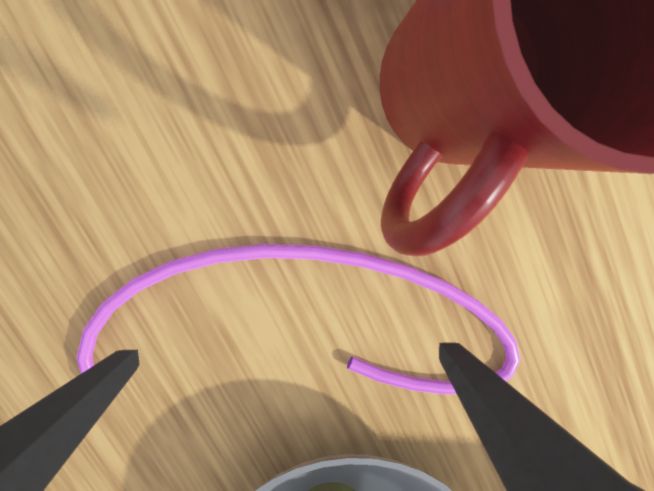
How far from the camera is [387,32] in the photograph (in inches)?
6.79

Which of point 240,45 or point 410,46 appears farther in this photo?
point 240,45

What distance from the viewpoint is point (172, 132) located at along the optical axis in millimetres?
177

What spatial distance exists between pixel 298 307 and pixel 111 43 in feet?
0.45

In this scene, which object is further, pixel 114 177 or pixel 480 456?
pixel 480 456

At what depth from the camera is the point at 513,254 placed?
19.5 cm

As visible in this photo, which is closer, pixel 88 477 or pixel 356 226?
pixel 356 226

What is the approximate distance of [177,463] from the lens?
210 millimetres

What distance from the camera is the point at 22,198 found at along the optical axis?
7.07 inches

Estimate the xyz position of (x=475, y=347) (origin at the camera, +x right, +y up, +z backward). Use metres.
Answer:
(0.073, -0.050, -0.204)

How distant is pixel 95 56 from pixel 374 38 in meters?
0.12

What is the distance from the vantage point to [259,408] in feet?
0.68

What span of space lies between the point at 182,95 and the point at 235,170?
0.123 feet

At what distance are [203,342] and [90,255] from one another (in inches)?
2.51

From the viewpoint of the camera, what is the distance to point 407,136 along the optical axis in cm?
16.7

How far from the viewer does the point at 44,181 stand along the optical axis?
17.9cm

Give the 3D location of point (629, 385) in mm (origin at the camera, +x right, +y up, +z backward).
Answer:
(155, -72, -213)
